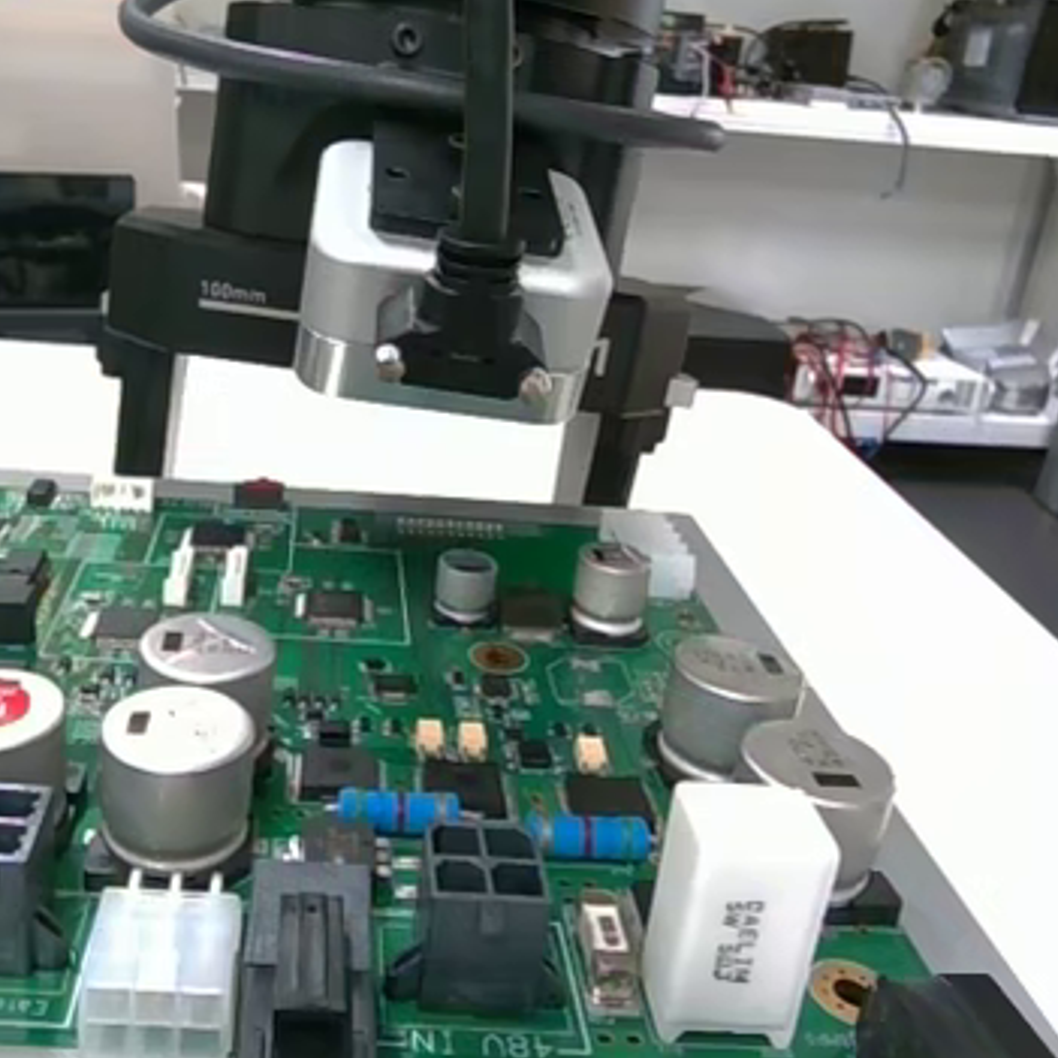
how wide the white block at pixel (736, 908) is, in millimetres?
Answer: 16
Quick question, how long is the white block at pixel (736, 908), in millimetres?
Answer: 26
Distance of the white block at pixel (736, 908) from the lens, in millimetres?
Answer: 117
